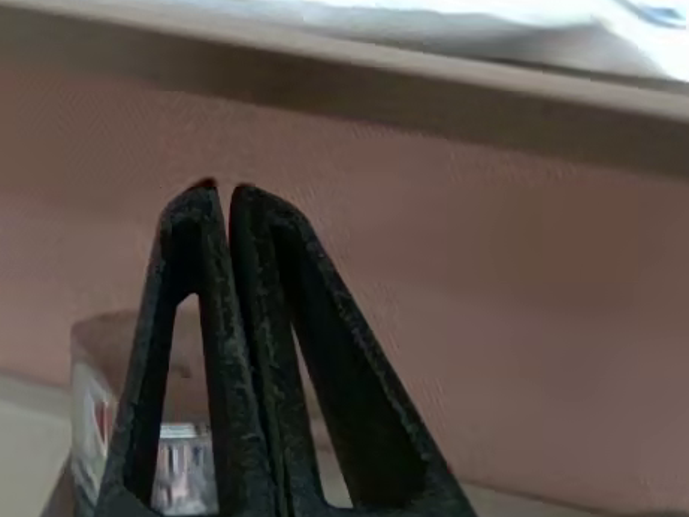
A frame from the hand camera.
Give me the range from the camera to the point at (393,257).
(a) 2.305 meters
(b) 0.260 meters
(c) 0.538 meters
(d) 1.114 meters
b
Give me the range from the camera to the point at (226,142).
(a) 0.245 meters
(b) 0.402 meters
a
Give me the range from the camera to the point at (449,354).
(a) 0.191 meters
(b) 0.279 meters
b
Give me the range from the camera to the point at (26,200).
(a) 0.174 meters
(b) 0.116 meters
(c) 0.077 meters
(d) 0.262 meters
d
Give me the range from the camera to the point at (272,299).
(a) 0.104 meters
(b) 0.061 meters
a
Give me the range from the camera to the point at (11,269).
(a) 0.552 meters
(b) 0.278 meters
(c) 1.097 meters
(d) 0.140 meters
b
